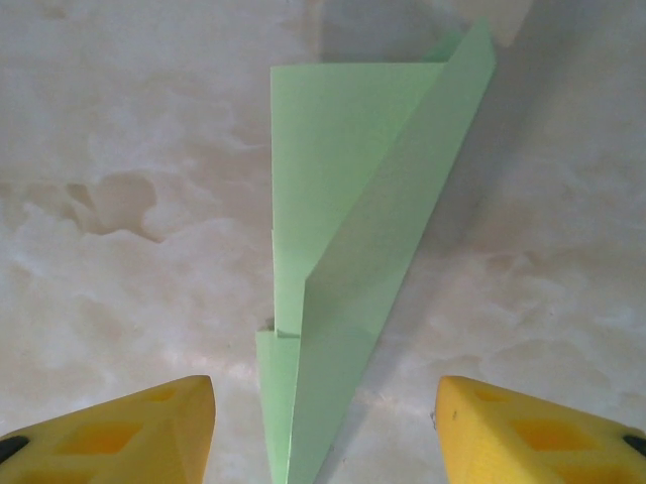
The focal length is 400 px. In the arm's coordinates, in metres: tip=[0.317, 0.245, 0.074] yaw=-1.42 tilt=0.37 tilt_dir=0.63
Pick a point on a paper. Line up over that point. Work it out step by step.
Paper: at (368, 135)
Where the gripper would land: (347, 333)
Offset right in the image: about 0.006 m
Offset up in the image: about 0.069 m
Image right, in the arm's axes = (cos(yaw), sin(yaw)) = (cos(-1.42), sin(-1.42)) = (0.150, -0.989)
Image up, in the arm's axes = (-sin(yaw), cos(yaw)) = (0.989, 0.150)
Move = offset right * image right + offset up * image up = 0.006 * (0.150, -0.989) + 0.069 * (0.989, 0.150) = (0.069, 0.004) m
Target = tip + move = (0.317, 0.245) + (0.069, 0.004) = (0.386, 0.249) m
Distance to move = sqrt(0.069^2 + 0.004^2) = 0.069 m
Lined up already (within 0.02 m)? 0.069 >= 0.02, so no
